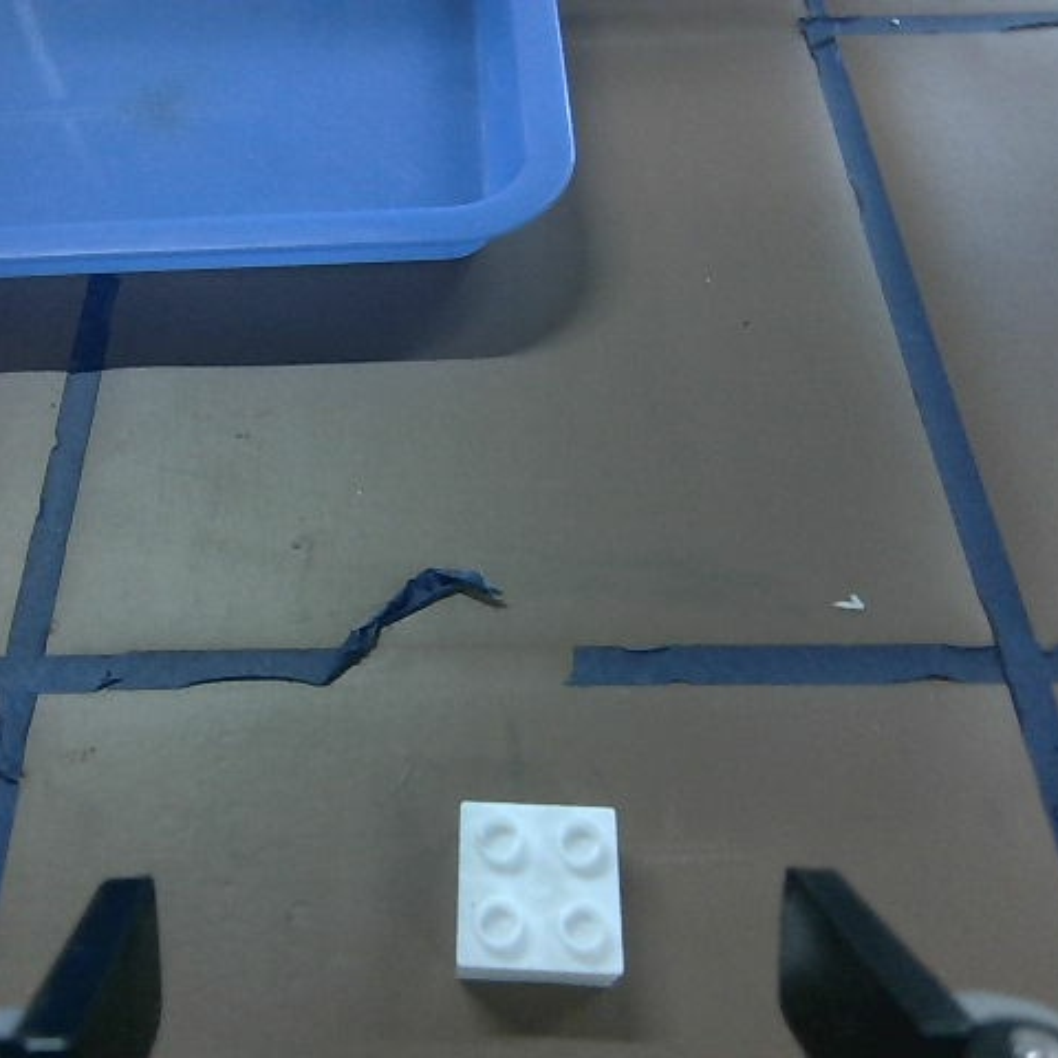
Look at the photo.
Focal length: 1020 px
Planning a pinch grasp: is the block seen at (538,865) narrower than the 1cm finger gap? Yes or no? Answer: No.
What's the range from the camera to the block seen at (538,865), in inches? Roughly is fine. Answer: Approximately 8in.
